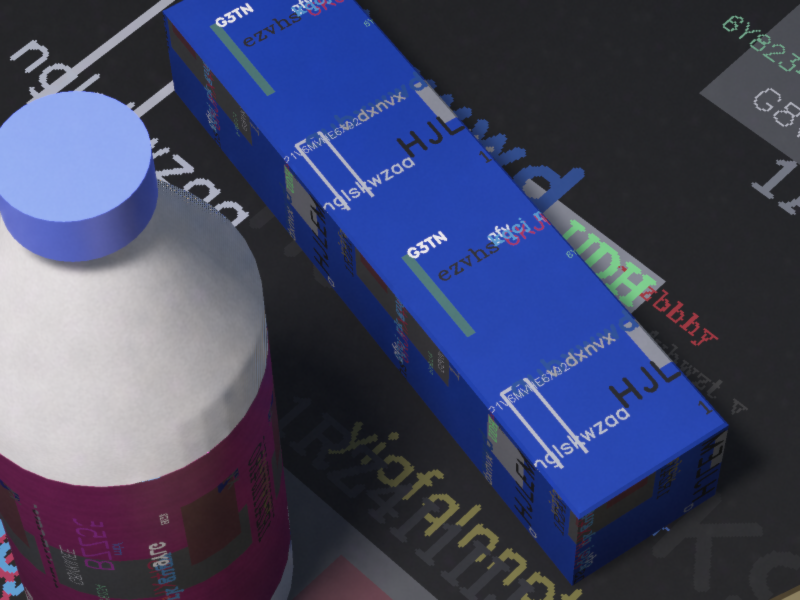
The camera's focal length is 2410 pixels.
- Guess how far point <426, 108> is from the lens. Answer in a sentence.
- From the viewpoint of this photo, point <426, 108> is 24.3 in away.
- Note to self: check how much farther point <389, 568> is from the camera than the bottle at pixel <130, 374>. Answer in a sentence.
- Relative to the bottle at pixel <130, 374>, point <389, 568> is further back by 4.8 in.
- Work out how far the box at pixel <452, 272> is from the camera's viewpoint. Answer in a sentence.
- Along the camera's viewing axis, the box at pixel <452, 272> is 23.2 in out.
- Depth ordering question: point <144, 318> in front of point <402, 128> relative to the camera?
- yep
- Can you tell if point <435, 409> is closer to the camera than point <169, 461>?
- nope
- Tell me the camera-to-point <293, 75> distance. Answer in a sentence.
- Point <293, 75> sits 24.6 in from the camera.
